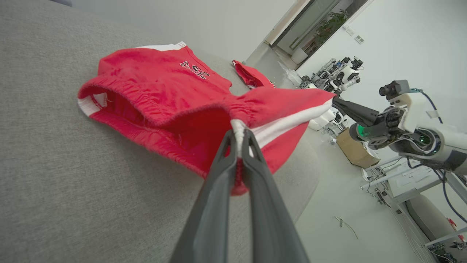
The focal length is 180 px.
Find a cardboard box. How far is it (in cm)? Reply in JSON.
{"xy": [362, 156], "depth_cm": 226.5}
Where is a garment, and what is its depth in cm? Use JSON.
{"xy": [190, 121], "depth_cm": 14.0}
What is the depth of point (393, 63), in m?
2.910
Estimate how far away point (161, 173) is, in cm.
19.1
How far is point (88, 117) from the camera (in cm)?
17.4
